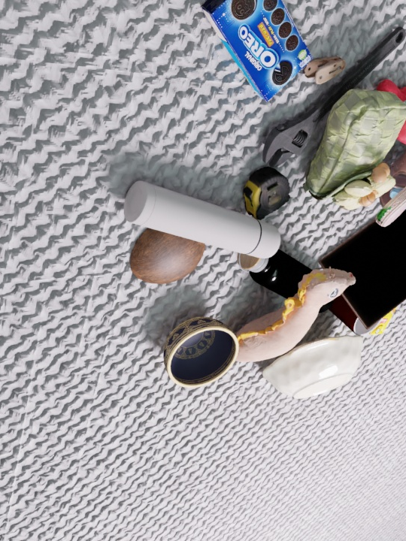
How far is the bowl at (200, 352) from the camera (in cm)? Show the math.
Edge pixels: (163, 351), (238, 351)
Real size across the view: about 11.1 cm
Size in pixels = 238 - 163 = 75 px
Focal length: about 690 px
Depth = focal length * real size / size in pixels = 690 * 11.1 / 75 = 102.1 cm
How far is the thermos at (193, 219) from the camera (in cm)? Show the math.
Edge pixels: (125, 198), (279, 248)
Real size across the view: about 21.1 cm
Size in pixels = sqrt((279 - 125)^2 + (248 - 198)^2) = 162 px
Depth = focal length * real size / size in pixels = 690 * 21.1 / 162 = 89.9 cm
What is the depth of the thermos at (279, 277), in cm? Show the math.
Edge pixels: (239, 254), (297, 290)
Real size across the view: about 10.4 cm
Size in pixels = sqrt((297 - 239)^2 + (290 - 254)^2) = 68 px
Depth = focal length * real size / size in pixels = 690 * 10.4 / 68 = 105.5 cm
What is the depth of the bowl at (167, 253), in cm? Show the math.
Edge pixels: (131, 250), (195, 268)
Real size across the view: about 9.0 cm
Size in pixels = sqrt((195 - 131)^2 + (268 - 250)^2) = 66 px
Depth = focal length * real size / size in pixels = 690 * 9.0 / 66 = 94.1 cm
